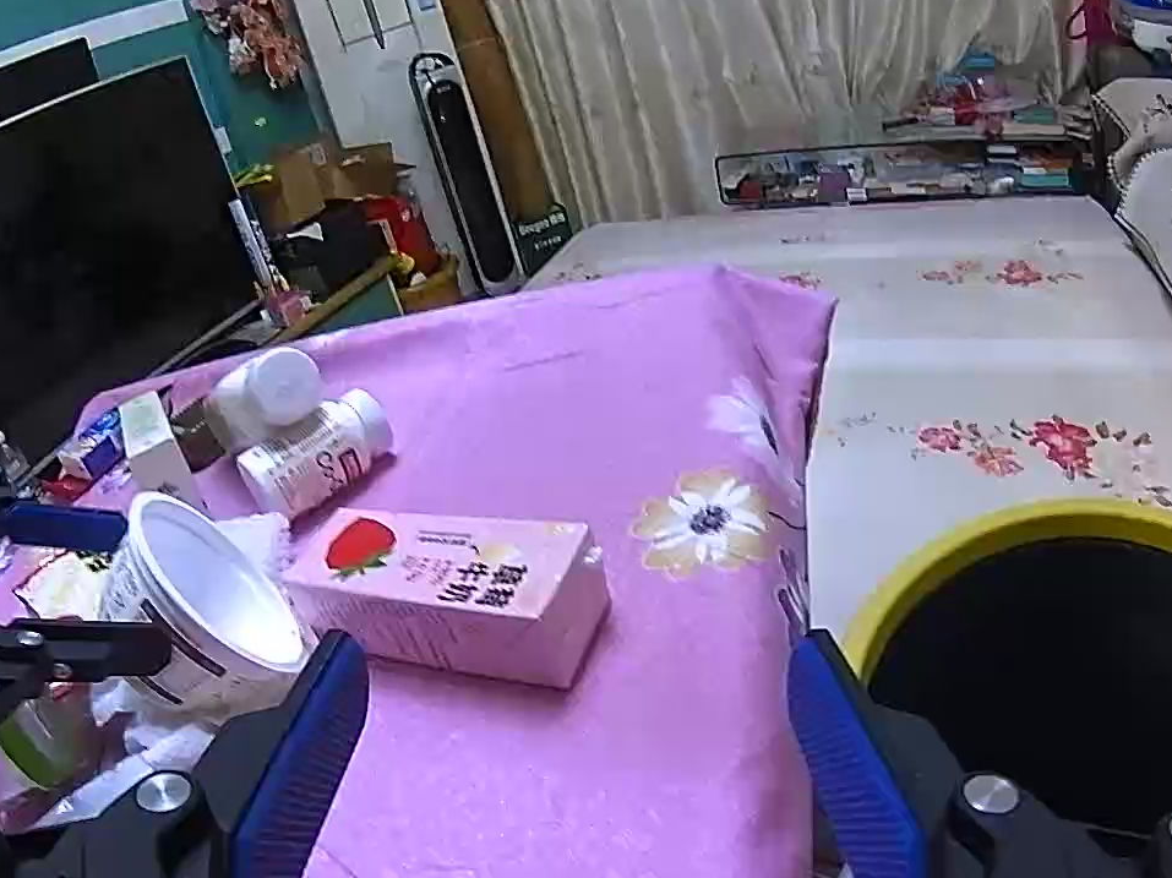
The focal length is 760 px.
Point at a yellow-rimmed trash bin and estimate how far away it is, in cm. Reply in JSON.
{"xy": [1110, 656], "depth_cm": 31.2}
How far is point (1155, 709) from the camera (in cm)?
29.4
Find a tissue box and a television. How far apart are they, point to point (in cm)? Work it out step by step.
Tissue box: at (470, 595), depth ≈ 26.0 cm
Television: at (76, 236), depth ≈ 163.7 cm
Difference across the image ≈ 144.9 cm
Depth difference = 163.7 − 26.0 = 137.7 cm
Straight-line distance = √(difference across the image² + depth difference²) = √(144.9² + 137.7²) = 199.9 cm
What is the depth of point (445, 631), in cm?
26.8
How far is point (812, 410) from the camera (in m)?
0.466
